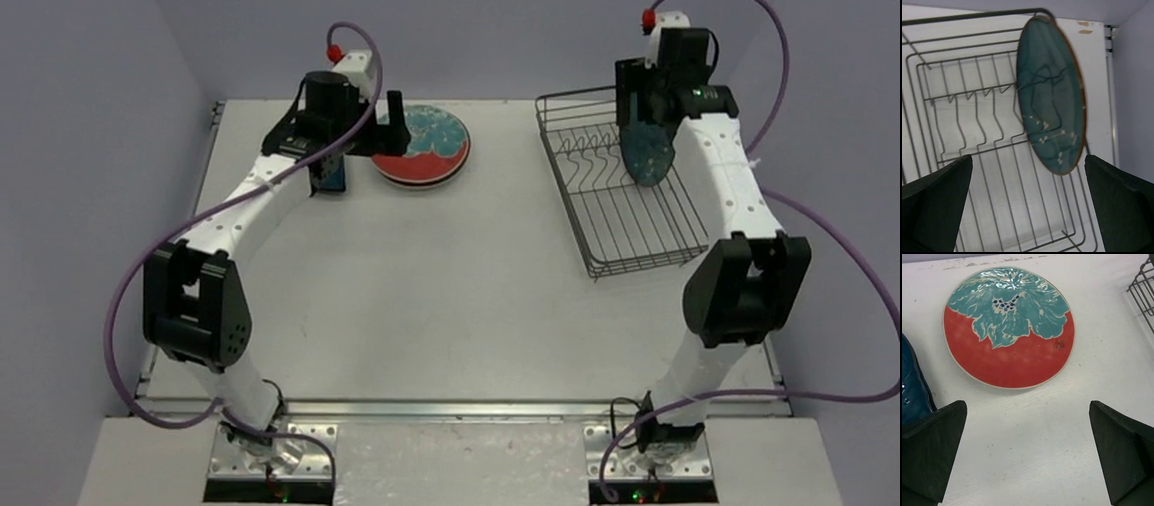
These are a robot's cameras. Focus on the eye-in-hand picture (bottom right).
Looking through the camera, the red-orange plate seen at (1008, 327) is about 34.3 cm away.
To fit around the red-orange plate seen at (1008, 327), the fingers should spread 21.1 cm.
